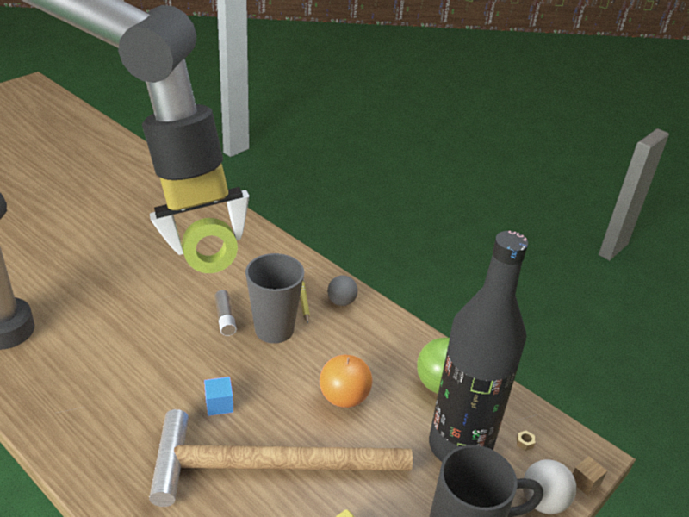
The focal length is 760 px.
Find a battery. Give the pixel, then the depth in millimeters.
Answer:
(225, 313), 1015 millimeters

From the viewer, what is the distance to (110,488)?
0.82 metres

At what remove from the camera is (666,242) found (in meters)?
2.46

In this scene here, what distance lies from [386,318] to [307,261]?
0.16 meters

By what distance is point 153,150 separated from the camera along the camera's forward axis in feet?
2.44

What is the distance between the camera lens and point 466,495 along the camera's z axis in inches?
32.97

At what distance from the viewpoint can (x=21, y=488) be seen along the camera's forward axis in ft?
5.29

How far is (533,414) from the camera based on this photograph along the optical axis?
0.94m

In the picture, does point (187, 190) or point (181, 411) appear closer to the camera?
point (187, 190)

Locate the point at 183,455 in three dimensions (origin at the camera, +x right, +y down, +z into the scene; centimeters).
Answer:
(-17.6, 21.5, 83.1)

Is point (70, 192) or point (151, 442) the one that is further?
point (70, 192)

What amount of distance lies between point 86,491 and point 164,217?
30.8 cm

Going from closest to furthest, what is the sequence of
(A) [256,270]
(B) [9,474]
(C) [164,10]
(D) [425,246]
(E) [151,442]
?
(C) [164,10] < (E) [151,442] < (A) [256,270] < (B) [9,474] < (D) [425,246]

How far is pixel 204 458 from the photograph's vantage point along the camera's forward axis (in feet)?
2.73

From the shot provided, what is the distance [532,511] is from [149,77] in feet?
1.98

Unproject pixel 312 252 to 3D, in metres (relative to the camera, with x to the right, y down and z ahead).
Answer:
(-0.049, -0.010, 1.163)

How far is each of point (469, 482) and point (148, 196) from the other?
28.11 inches

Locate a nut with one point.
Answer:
(527, 437)

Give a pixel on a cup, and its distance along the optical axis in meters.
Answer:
[274, 303], 0.950 meters

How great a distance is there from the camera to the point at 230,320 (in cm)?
100.5
